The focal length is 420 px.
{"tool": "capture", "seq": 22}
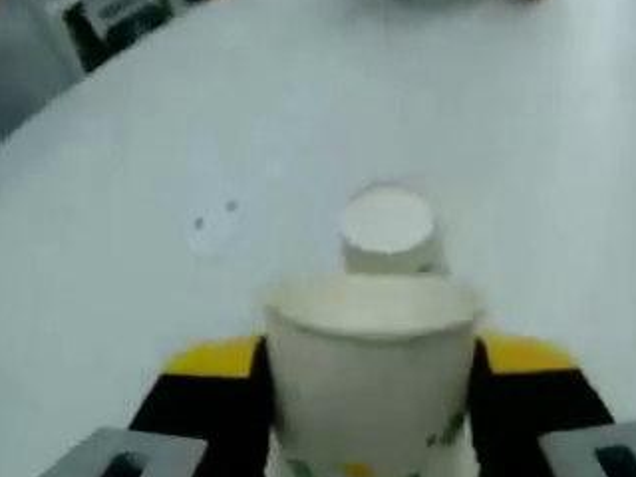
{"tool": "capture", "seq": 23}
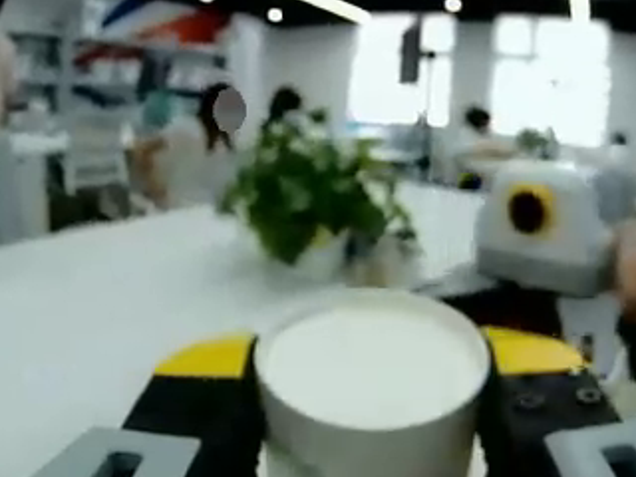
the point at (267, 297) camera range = 0.837 m
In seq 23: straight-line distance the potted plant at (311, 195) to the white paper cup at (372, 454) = 0.711 m
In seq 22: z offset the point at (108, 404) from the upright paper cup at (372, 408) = 0.187 m
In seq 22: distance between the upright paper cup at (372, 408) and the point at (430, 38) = 0.571 m
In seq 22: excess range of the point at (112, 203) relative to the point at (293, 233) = 0.083 m
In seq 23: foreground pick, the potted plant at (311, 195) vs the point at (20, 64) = the potted plant at (311, 195)
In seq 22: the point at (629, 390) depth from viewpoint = 0.194 m
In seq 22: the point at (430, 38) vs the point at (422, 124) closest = the point at (422, 124)
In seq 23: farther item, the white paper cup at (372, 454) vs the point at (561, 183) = the point at (561, 183)
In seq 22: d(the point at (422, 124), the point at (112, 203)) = 0.343 m
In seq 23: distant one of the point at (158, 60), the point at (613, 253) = the point at (158, 60)
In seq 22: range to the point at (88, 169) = 0.489 m
